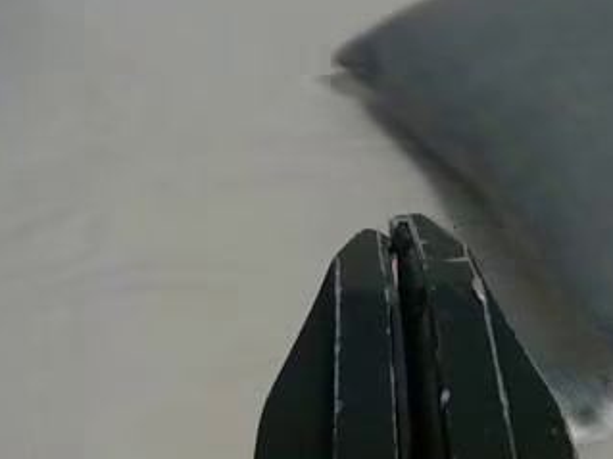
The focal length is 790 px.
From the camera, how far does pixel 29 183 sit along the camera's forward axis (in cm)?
53.9

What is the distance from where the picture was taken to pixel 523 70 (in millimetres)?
404

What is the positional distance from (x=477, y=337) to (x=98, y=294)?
422 millimetres

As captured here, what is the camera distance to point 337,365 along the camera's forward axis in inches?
3.06

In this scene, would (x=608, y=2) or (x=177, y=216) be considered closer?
(x=608, y=2)

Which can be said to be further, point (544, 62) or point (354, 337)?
point (544, 62)

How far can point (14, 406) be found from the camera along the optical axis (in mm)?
440

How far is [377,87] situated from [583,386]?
0.241 m

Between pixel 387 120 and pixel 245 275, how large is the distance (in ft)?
0.498

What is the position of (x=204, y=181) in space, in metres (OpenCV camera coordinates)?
(-0.067, -0.032, 0.521)

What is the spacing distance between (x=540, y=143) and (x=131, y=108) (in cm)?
31.3

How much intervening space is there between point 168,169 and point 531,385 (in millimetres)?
473

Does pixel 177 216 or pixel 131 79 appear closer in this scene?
pixel 177 216

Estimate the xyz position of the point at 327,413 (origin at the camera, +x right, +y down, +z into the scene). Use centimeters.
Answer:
(0.2, 1.7, 7.5)

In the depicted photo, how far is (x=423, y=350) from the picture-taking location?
8.0cm

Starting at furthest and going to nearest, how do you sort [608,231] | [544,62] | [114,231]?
[114,231]
[544,62]
[608,231]

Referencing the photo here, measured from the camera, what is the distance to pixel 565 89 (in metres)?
0.386

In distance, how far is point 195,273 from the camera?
0.476 meters

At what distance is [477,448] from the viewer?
69 mm

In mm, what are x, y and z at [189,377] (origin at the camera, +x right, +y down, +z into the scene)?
(-63, 80, 436)

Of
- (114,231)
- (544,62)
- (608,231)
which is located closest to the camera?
(608,231)

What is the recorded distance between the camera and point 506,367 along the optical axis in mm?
76

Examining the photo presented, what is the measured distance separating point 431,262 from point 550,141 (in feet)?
1.013
